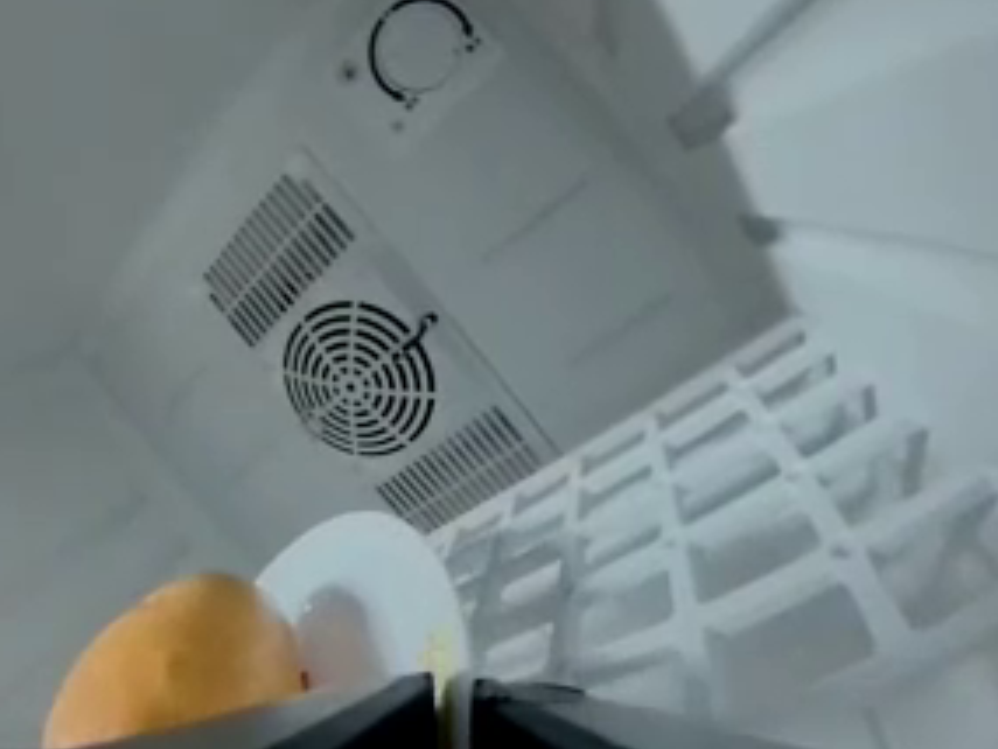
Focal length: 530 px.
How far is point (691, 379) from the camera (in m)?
0.199
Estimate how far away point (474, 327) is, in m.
0.236
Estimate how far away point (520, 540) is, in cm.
19.3
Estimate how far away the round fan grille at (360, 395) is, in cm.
26.8
